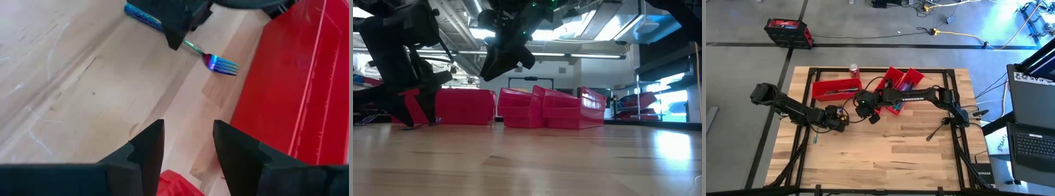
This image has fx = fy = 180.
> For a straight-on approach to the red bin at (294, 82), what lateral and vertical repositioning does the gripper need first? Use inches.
5.0 to the right; 0.1 up
